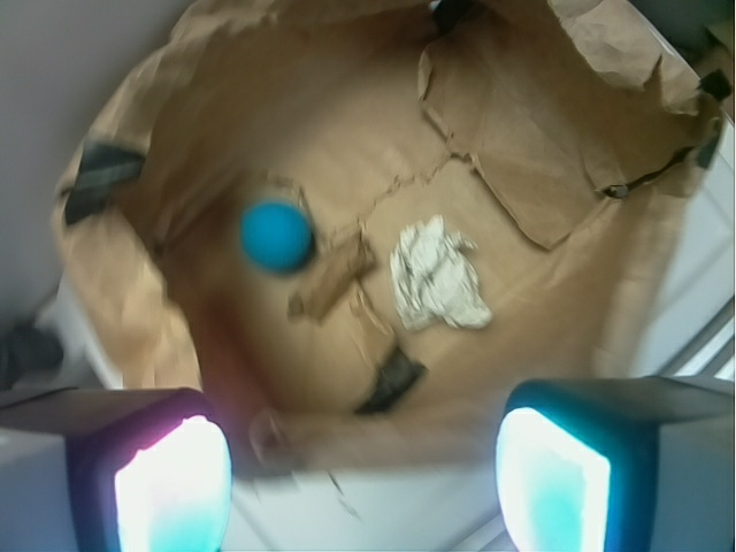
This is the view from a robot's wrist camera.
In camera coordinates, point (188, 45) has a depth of 15.7 centimeters.
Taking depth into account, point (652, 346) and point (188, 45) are 30.0 centimeters apart.
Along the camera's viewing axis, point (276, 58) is 21.6 centimeters out.
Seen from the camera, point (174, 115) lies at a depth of 19.3 centimeters.
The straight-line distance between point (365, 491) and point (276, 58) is 26.7 centimeters.
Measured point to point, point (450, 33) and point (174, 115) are 17.9 centimeters apart.
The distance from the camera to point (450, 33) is 23.8 centimeters.
